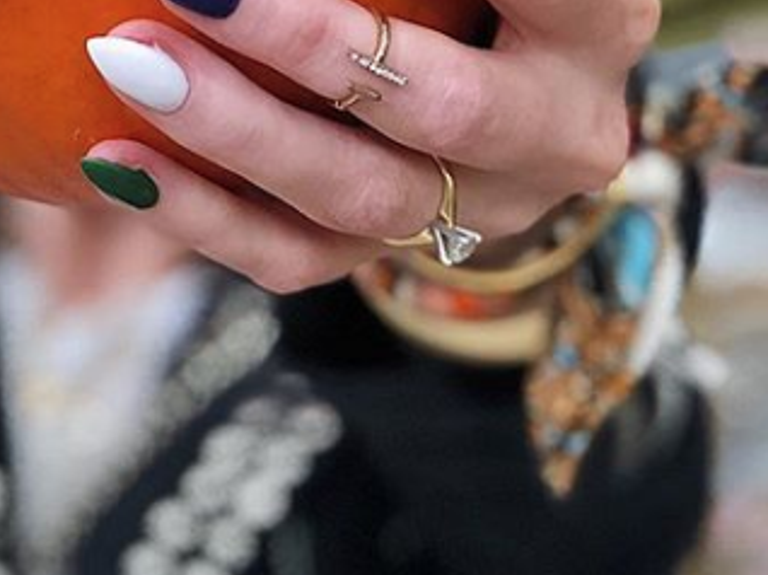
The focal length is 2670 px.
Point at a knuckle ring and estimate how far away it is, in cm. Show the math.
Location: (373, 68)
Endpoints: (346, 112), (390, 20)
Size in pixels = sqrt((390 - 346)^2 + (112 - 20)^2) = 102 px
Physical size ≈ 1.5 cm
Depth = focal length * physical size / size in pixels = 2670 * 1.5 / 102 = 39.3 cm
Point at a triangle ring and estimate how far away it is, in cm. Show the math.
Location: (443, 228)
Endpoints: (440, 262), (445, 165)
Size in pixels = sqrt((445 - 440)^2 + (262 - 165)^2) = 97 px
Physical size ≈ 1.5 cm
Depth = focal length * physical size / size in pixels = 2670 * 1.5 / 97 = 41.3 cm
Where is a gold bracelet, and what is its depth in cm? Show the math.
Location: (525, 266)
Endpoints: (411, 271), (614, 216)
Size in pixels = sqrt((614 - 411)^2 + (271 - 216)^2) = 210 px
Physical size ≈ 4.2 cm
Depth = focal length * physical size / size in pixels = 2670 * 4.2 / 210 = 53.4 cm
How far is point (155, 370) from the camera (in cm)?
68.5
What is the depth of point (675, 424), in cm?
62.5
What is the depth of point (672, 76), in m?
0.583
